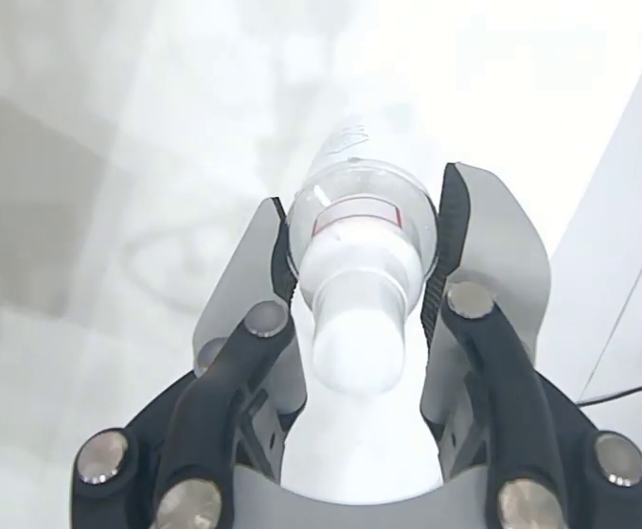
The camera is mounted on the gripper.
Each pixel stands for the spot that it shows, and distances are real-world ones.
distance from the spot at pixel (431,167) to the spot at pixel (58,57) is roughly 20 cm
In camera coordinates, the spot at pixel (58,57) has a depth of 23 cm.
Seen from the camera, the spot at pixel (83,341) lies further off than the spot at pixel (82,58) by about 7 cm.
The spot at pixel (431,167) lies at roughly 24 cm from the camera.
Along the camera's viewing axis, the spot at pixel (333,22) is 21 cm out.
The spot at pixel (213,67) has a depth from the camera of 23 cm.
